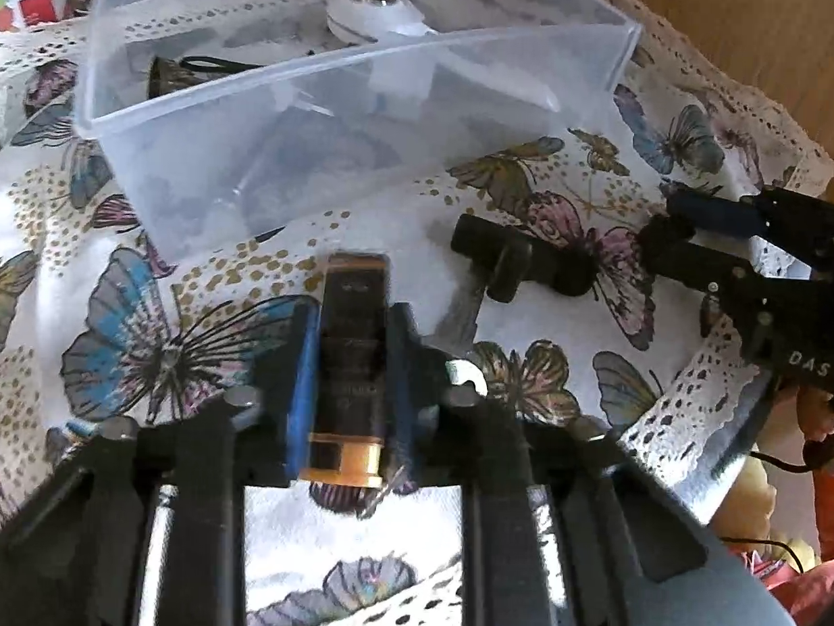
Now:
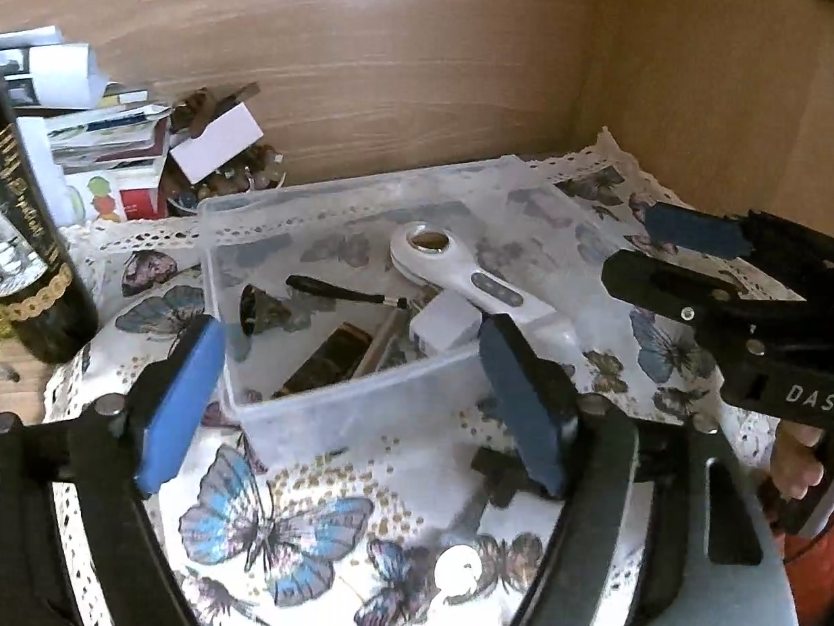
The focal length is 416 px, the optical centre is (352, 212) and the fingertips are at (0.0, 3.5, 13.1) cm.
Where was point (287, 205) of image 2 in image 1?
out of view
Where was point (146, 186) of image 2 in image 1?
out of view
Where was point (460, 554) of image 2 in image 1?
[454, 369]
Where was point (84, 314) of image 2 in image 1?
out of view
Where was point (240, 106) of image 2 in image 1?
out of view
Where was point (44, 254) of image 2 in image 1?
out of view
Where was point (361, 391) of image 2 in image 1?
[268, 80]
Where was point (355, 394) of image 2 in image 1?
[259, 84]
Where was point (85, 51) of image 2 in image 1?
out of view
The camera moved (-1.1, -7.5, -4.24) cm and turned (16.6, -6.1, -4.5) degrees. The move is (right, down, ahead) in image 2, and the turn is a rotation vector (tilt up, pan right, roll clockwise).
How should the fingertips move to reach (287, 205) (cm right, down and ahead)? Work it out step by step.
Same point in image 1: out of view, so can't triangulate
Estimated depth ≈ 34.2 cm
Right of the camera = (x − centre x) × depth / focal length = (287 − 352) × 34.2 / 416 = -5.3 cm
Down from the camera = (y − centre y) × depth / focal length = (205 − 212) × 34.2 / 416 = -0.6 cm
Offset = (right, down, depth) − fingertips = (-5.3, -0.6, 34.2) − (0.0, 3.5, 13.1) = (-5.3, -4.1, 21.1) cm
Is that point where the fingertips would close? no
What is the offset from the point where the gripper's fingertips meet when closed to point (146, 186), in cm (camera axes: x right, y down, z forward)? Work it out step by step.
Same point in image 1: out of view, so can't triangulate
Estimated depth ≈ 27.4 cm
Right of the camera ≈ -14.9 cm
Down from the camera ≈ -1.8 cm
Offset = (right, down, depth) − fingertips = (-14.9, -1.8, 27.4) − (0.0, 3.5, 13.1) = (-14.9, -5.3, 14.3) cm
Is that point where the fingertips would close? no
